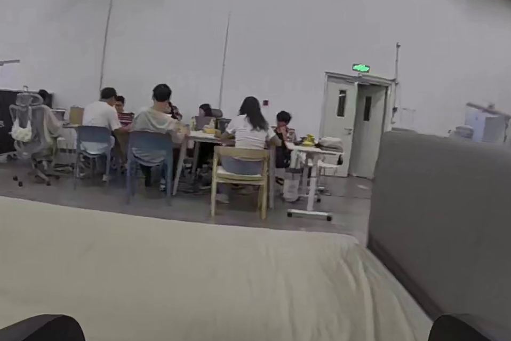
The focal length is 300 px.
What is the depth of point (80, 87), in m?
5.610
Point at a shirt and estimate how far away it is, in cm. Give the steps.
Position in the image: (247, 137)
Endpoints: (228, 125), (266, 143)
Size in pixels = sqrt((266 - 228)^2 + (143 - 125)^2) = 42 px
Actual size ≈ 41.5 cm
Depth = focal length * actual size / size in pixels = 300 * 41.5 / 42 = 296.4 cm
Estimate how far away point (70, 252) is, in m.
0.905
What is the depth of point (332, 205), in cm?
400.9
